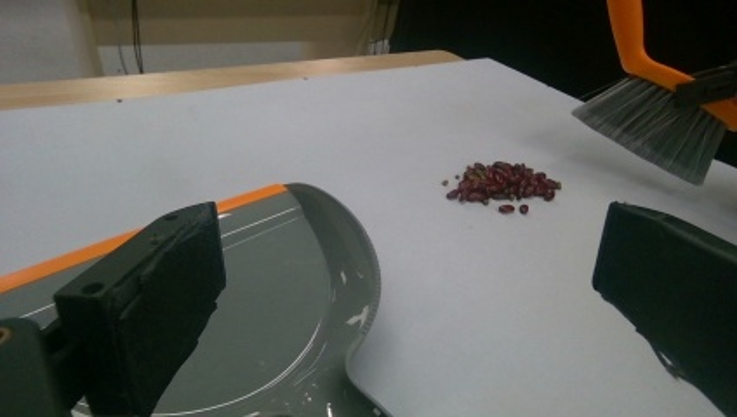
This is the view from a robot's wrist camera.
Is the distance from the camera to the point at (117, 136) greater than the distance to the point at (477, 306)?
Yes
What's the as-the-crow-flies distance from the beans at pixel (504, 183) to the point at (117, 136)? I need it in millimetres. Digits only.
330
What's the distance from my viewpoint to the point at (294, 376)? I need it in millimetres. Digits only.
173
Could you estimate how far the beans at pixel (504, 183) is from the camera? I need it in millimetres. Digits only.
346
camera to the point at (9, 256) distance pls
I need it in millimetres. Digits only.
196
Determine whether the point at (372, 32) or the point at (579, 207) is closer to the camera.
point at (579, 207)
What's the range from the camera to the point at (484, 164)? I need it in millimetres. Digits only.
373
